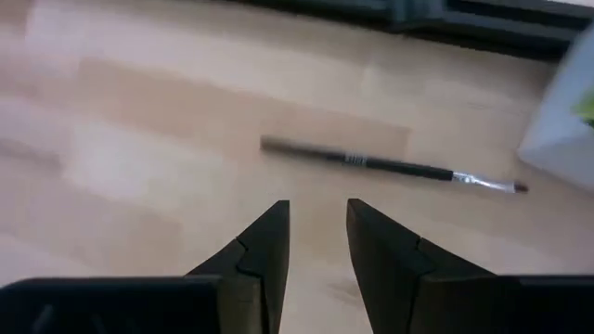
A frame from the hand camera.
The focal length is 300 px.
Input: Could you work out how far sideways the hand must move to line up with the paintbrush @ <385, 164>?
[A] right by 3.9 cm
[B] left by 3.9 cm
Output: A
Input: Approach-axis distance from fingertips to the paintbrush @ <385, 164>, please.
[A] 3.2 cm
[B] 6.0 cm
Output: B
